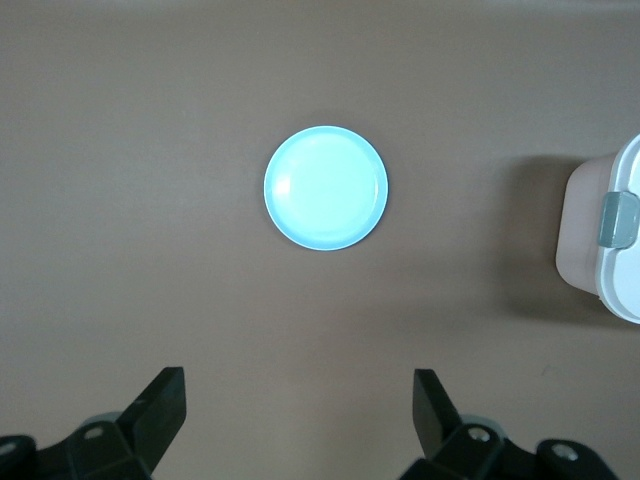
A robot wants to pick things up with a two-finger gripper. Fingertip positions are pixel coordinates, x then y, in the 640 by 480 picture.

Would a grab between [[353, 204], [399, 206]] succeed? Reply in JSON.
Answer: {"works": true}

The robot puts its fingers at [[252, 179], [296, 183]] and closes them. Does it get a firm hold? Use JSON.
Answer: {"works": true}

